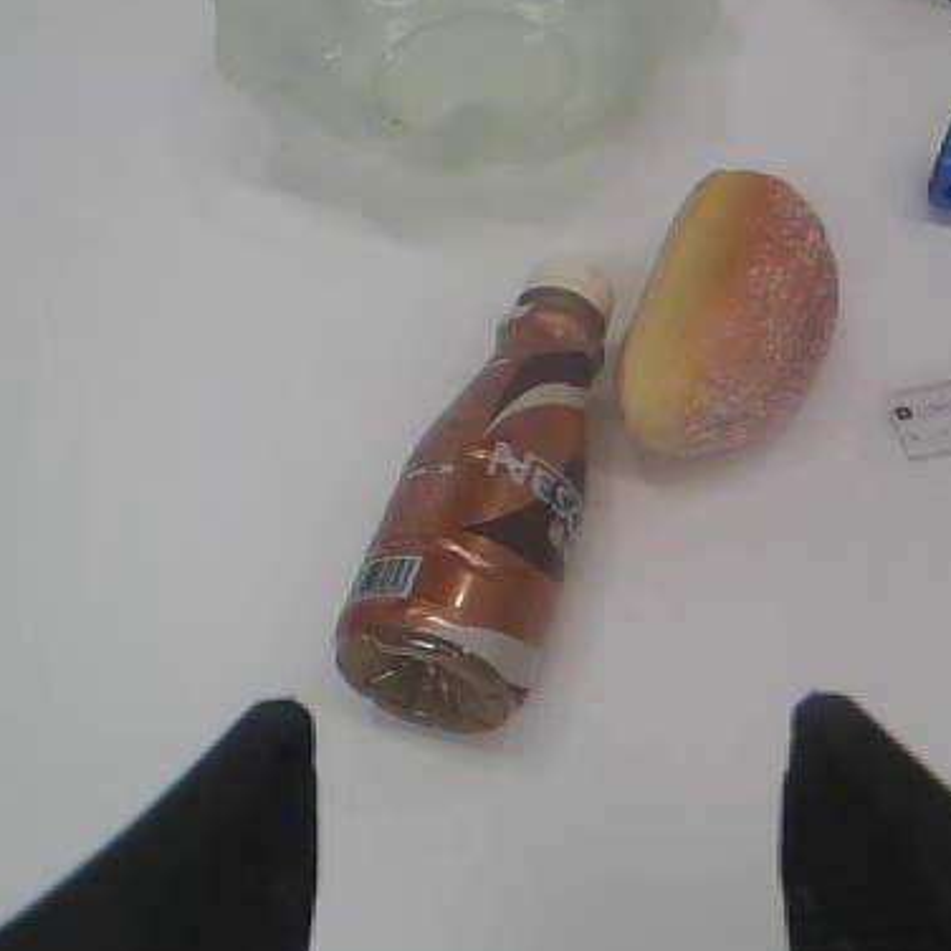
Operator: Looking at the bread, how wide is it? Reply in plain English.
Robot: The bread: about 2.4 inches.
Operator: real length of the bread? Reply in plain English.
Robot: It measures roughly 4.0 inches.
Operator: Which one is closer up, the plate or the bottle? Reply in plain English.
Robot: The closer one is the bottle.
